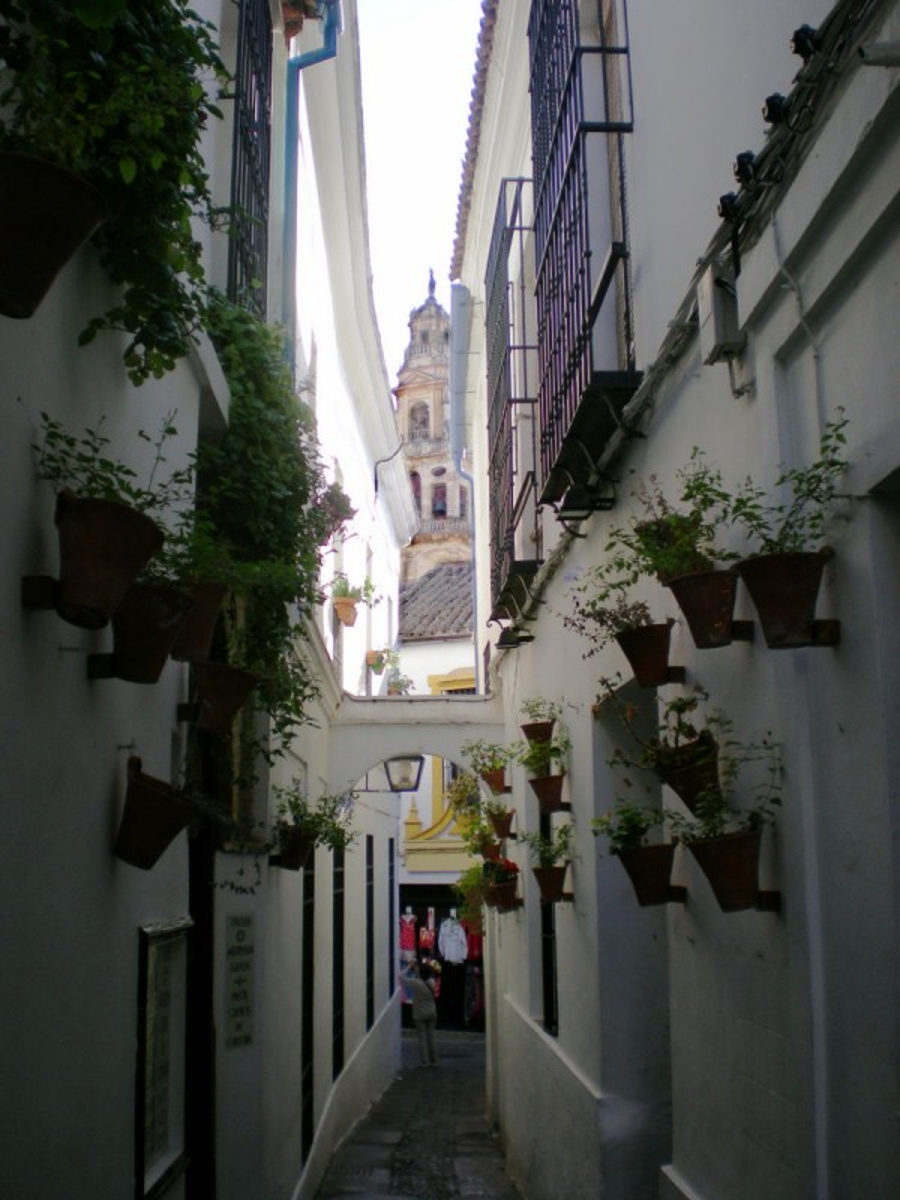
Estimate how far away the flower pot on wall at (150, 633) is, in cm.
407.0
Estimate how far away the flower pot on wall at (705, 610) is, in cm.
438.3
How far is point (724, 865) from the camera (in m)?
4.344
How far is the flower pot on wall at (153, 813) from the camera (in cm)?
446.1
